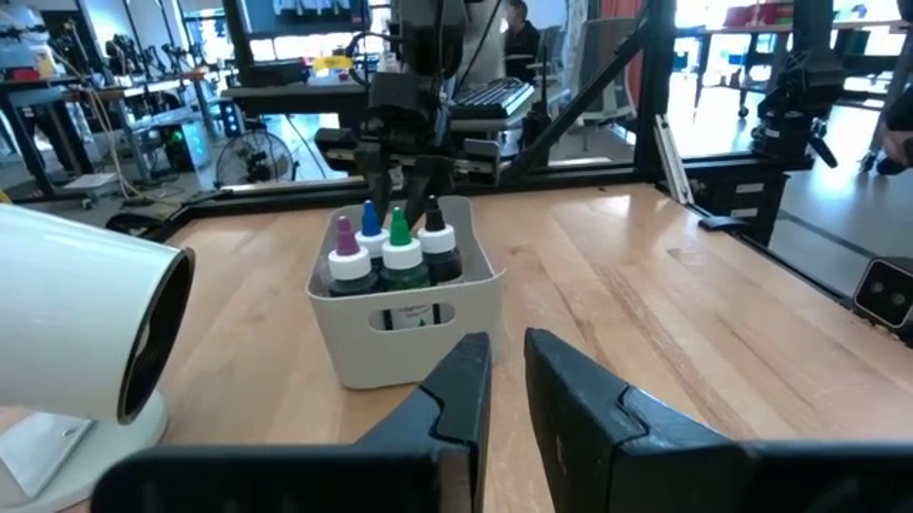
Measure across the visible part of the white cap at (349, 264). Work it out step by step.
Real size: about 2.6 cm
Endpoints: (330, 266), (370, 262)
Apparent size = sqrt((370 - 330)^2 + (266 - 262)^2) = 40 px
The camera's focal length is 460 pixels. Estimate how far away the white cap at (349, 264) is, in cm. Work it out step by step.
Distance = focal length * real size / apparent size = 460 * 2.6 / 40 = 29.9 cm
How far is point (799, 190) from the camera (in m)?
3.309
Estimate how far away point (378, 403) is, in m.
0.329
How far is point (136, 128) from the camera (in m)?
3.827
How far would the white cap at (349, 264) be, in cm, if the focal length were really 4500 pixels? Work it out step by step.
Distance = focal length * real size / apparent size = 4500 * 2.6 / 40 = 292.5 cm
